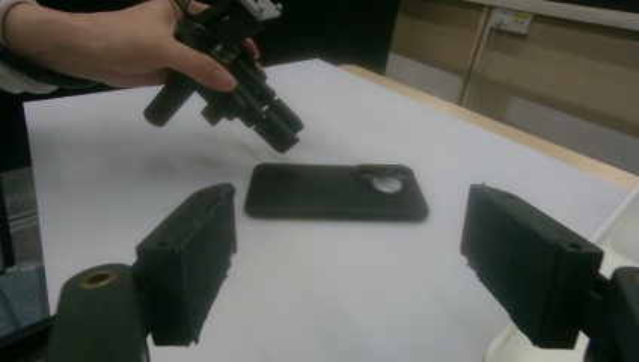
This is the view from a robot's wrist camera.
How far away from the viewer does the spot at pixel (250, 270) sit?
About 0.24 m
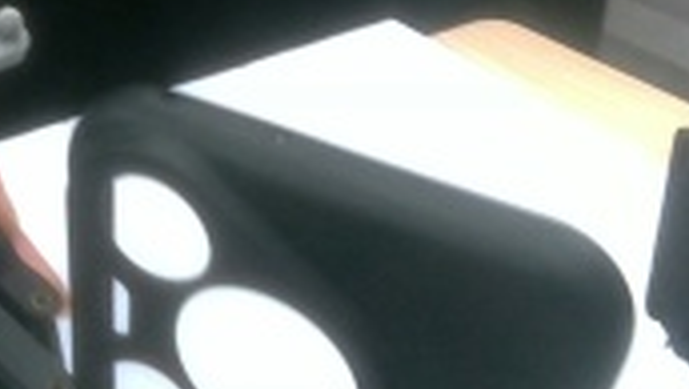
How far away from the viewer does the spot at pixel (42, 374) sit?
About 0.19 m
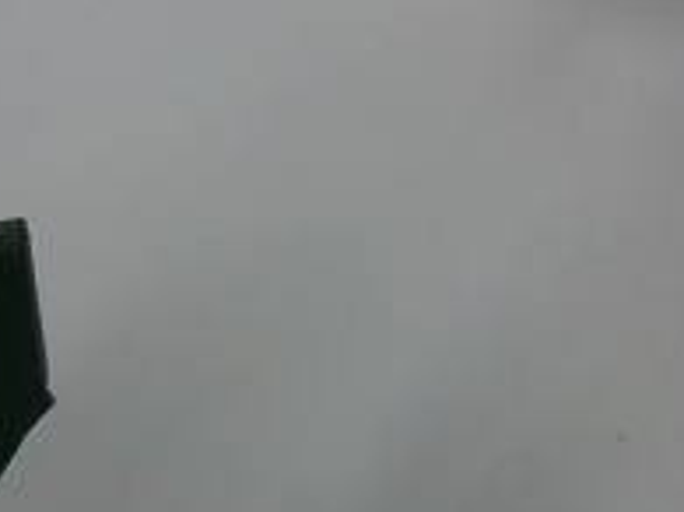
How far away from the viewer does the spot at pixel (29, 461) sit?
About 0.20 m
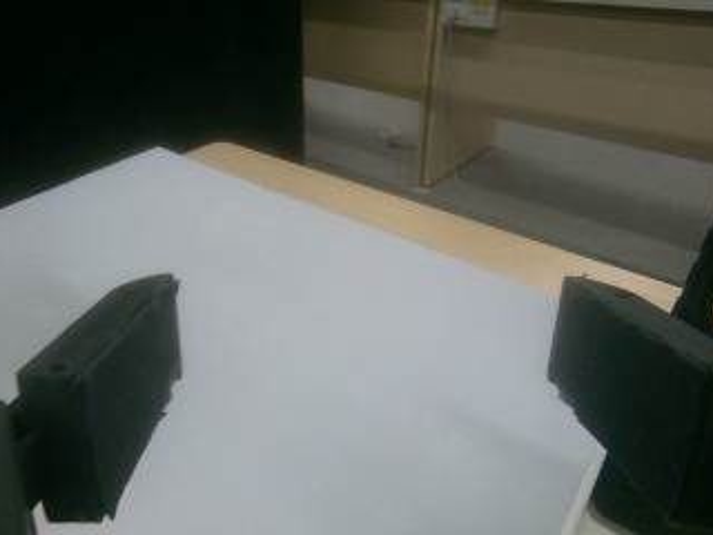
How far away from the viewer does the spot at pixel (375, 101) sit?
About 1.92 m
